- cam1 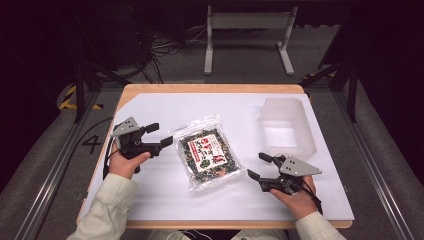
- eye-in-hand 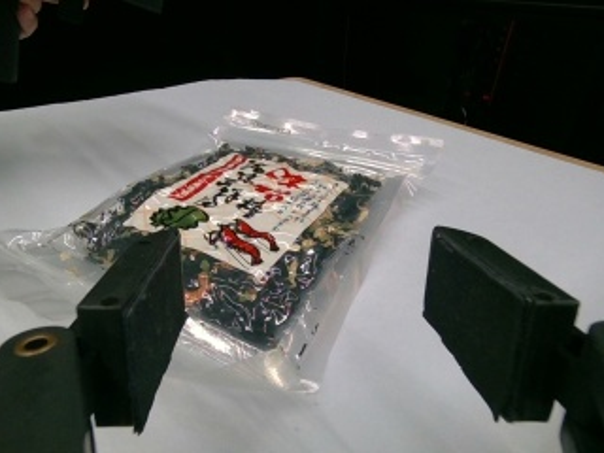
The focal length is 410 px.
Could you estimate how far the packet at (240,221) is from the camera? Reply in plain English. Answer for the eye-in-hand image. 239 mm or so.
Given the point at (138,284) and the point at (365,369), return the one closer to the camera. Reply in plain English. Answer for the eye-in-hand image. It's the point at (138,284).
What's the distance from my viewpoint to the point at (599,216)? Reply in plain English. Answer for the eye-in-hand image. 305 mm, roughly.
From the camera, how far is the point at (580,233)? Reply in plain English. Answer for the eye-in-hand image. Maybe 283 mm.
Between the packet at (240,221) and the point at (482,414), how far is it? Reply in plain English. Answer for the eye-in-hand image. Around 150 mm.
